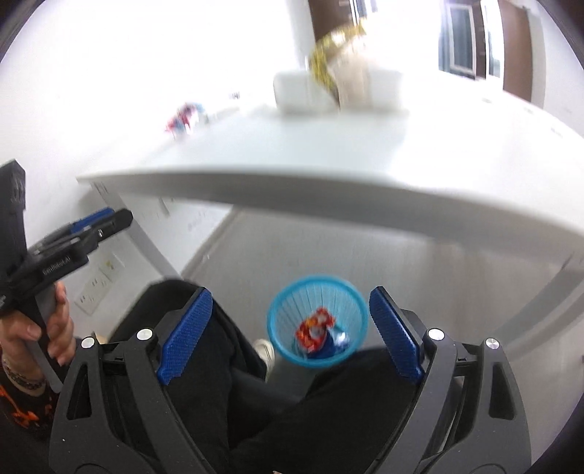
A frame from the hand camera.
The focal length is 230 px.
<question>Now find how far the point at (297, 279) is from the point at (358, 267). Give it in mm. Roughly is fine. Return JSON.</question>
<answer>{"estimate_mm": 259}</answer>
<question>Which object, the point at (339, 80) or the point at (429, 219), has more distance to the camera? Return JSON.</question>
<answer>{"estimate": "point at (339, 80)"}</answer>
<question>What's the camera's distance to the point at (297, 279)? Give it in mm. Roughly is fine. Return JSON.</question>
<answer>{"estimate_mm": 915}</answer>
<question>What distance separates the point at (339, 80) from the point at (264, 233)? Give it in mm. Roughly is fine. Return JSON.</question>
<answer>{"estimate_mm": 945}</answer>
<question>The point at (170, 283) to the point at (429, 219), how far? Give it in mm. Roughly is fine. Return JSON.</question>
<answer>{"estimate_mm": 405}</answer>
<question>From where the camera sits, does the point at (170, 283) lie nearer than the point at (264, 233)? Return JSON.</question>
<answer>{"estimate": true}</answer>
